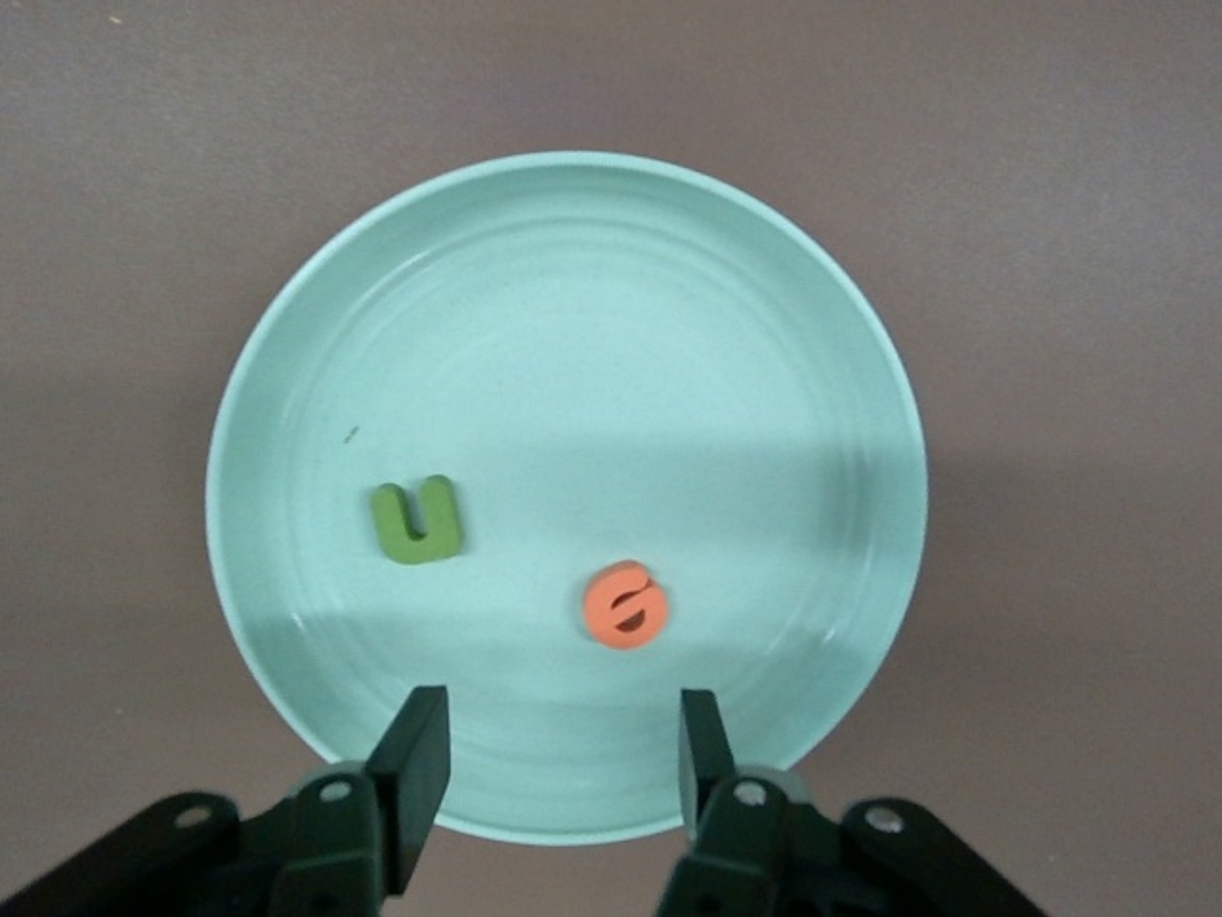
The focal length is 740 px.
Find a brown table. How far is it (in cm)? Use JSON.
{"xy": [1070, 190], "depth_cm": 22.2}
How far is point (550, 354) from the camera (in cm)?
21.3
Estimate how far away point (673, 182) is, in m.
0.188
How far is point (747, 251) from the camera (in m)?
0.201
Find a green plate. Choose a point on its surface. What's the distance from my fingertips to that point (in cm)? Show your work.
Where the fingertips would meet: at (567, 730), depth ≈ 16.4 cm
Green plate: at (571, 268), depth ≈ 20.6 cm
Forward = object depth - fingertip depth = 20.6 - 16.4 = 4.2 cm
Right of the fingertips ≈ -0.1 cm
Down from the fingertips ≈ -11.4 cm
Total distance = √(forward² + right² + down²) = √(4.2² + (-0.1)² + (-11.4)²) = 12.1 cm
